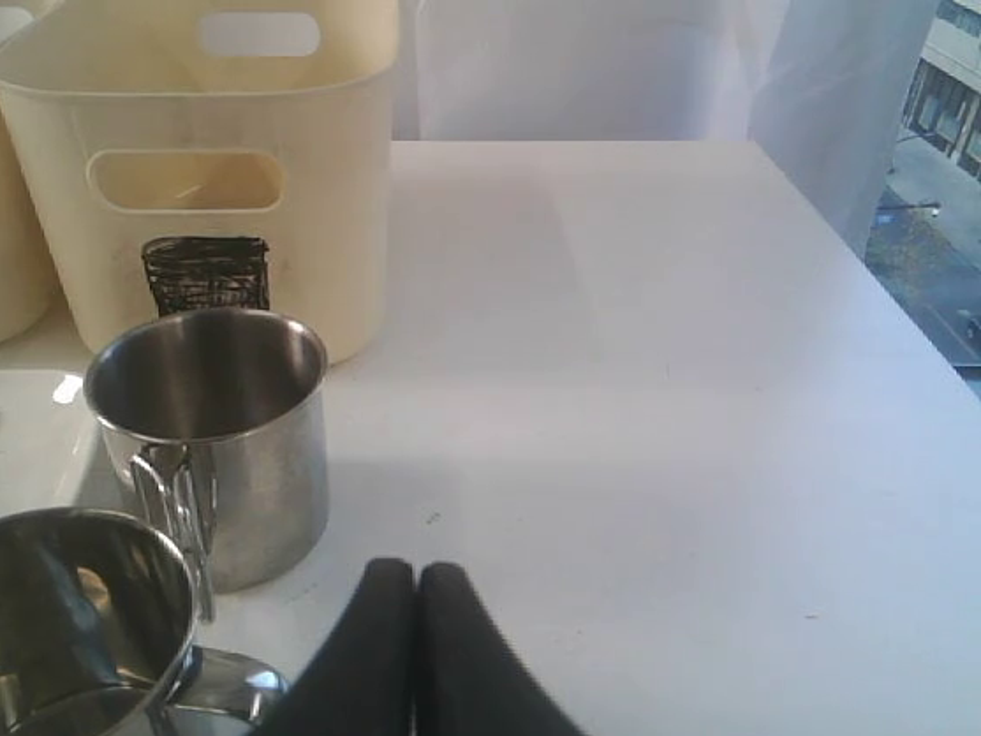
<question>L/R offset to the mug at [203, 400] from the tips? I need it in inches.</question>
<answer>3.6 in left</answer>
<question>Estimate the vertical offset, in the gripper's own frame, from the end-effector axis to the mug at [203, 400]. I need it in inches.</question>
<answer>2.7 in down</answer>
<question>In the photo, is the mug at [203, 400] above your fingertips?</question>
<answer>Yes</answer>
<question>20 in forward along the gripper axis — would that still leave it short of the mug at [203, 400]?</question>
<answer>No</answer>
